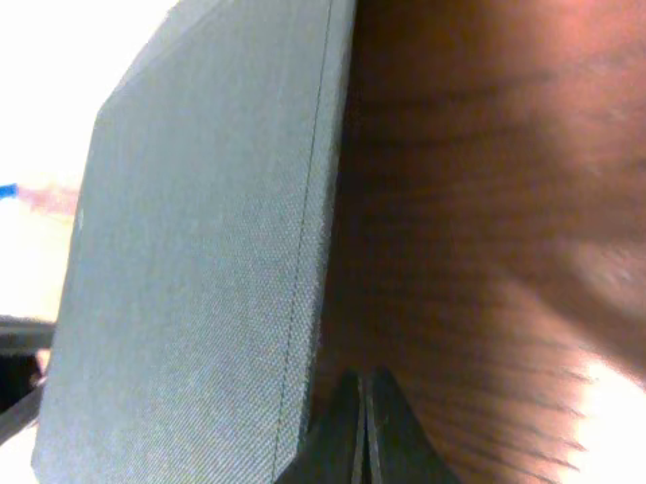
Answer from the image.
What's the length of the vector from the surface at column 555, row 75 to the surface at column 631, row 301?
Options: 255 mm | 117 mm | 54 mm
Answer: 54 mm
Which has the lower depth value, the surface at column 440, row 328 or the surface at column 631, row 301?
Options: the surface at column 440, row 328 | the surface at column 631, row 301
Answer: the surface at column 631, row 301
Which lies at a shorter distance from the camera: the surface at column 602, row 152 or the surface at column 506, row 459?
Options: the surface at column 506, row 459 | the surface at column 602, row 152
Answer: the surface at column 602, row 152
